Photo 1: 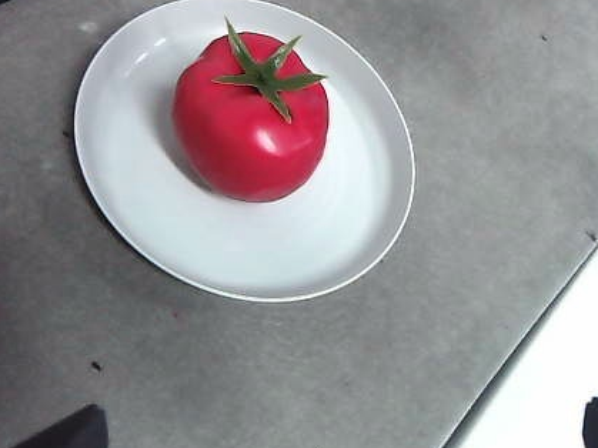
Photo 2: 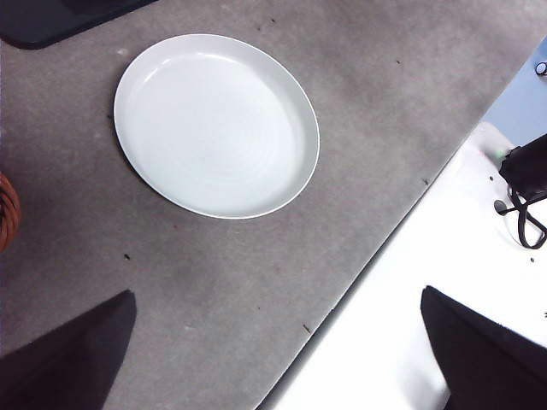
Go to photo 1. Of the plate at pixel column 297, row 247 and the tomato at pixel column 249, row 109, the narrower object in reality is the tomato.
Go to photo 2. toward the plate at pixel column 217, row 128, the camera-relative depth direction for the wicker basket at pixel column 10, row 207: farther
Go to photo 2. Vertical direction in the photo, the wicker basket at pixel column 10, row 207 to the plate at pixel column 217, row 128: up.
